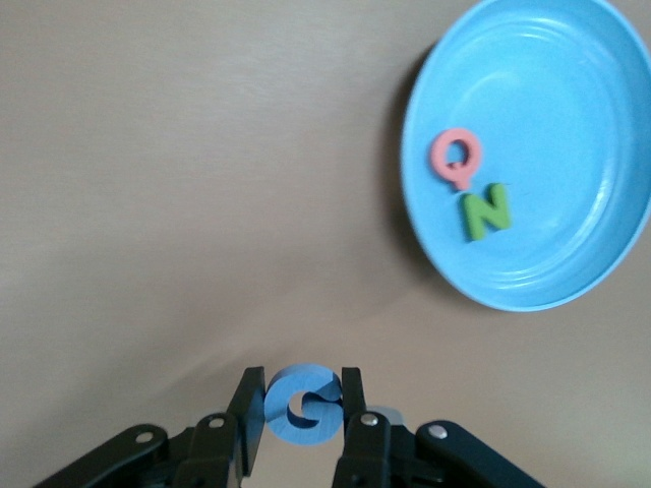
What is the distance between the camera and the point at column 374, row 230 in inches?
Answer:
9.5
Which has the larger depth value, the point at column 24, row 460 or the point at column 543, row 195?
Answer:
point at column 543, row 195
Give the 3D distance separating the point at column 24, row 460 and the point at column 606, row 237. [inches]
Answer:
15.1
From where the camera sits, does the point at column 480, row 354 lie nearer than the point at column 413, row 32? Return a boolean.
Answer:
false
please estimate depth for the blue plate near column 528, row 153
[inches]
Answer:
10.1
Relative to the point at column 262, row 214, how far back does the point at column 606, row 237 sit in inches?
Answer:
2.2
